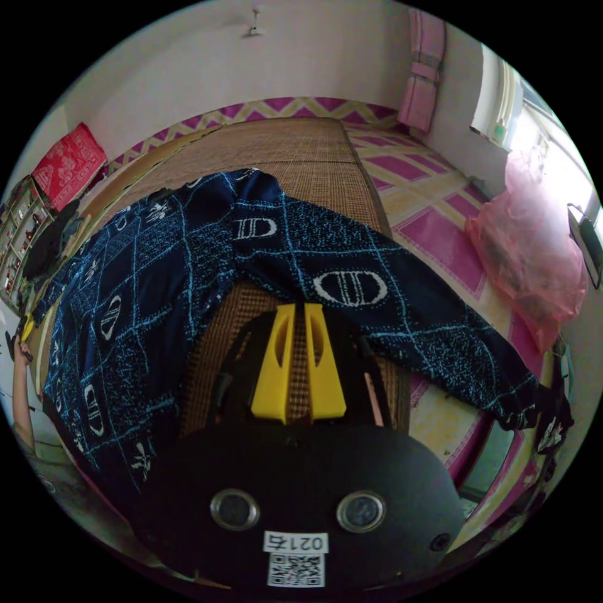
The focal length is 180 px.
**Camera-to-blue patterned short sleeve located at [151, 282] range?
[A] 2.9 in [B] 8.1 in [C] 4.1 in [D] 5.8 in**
[B] 8.1 in

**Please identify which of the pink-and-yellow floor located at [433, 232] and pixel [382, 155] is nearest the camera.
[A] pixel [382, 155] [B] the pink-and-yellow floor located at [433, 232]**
[B] the pink-and-yellow floor located at [433, 232]

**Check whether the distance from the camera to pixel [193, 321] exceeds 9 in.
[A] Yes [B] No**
[B] No

